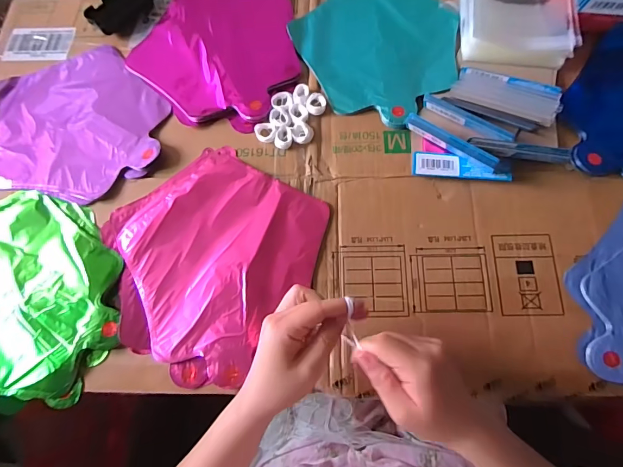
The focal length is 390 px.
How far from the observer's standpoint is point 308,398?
522mm

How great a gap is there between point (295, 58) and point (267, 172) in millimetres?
180

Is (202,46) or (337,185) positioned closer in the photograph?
(337,185)

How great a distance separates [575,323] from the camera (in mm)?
414

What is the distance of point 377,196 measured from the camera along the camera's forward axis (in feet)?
1.53

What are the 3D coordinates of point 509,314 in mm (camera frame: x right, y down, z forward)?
(216, 88, 420)

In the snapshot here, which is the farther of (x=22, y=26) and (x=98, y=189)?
(x=22, y=26)

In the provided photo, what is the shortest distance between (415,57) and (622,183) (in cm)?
29.8

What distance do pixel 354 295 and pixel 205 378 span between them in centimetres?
18.2

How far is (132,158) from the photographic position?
1.643 feet

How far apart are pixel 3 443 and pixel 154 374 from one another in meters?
1.08

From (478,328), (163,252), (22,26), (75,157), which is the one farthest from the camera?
(22,26)

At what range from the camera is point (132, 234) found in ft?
1.54

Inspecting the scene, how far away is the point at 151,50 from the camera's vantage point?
1.859ft

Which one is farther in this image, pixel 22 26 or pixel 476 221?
pixel 22 26

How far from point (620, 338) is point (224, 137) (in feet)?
1.66

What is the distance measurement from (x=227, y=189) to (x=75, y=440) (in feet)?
2.18

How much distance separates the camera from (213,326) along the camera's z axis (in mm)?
423

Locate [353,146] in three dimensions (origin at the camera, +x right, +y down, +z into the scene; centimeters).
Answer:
(5.3, -11.0, 49.0)

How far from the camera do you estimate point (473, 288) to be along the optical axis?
0.43 m

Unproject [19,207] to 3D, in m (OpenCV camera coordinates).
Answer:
(-0.368, -0.033, 0.497)

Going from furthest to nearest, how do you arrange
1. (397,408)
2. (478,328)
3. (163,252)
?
1. (163,252)
2. (478,328)
3. (397,408)

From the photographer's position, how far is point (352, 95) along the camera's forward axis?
50.7 centimetres
